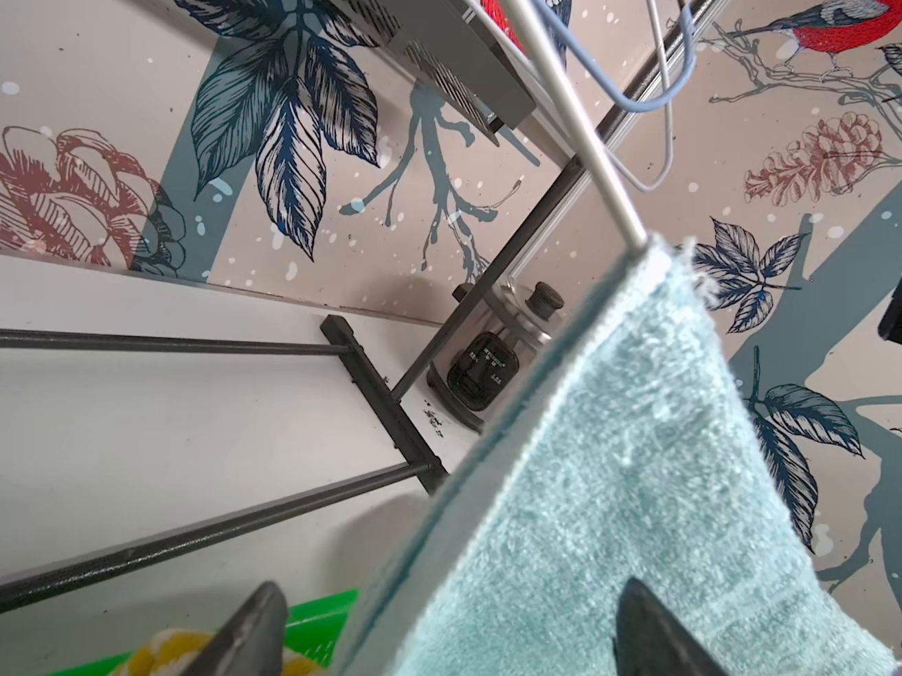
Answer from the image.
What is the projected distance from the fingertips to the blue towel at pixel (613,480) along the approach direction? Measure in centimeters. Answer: About 2.1cm, forward only.
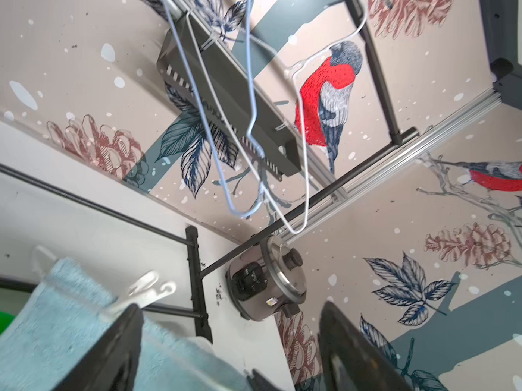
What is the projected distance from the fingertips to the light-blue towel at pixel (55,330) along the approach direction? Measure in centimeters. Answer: About 7.5cm, forward only.
